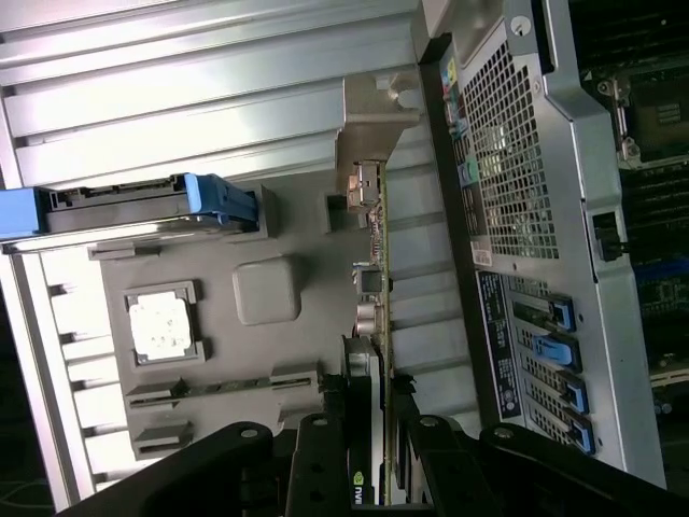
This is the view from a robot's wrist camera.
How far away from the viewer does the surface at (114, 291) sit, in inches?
13.1in

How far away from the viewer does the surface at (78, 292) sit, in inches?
13.4in

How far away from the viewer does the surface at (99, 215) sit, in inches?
7.2in

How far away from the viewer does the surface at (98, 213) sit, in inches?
7.2in

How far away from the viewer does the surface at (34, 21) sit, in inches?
12.9in

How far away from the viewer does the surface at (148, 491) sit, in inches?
3.1in

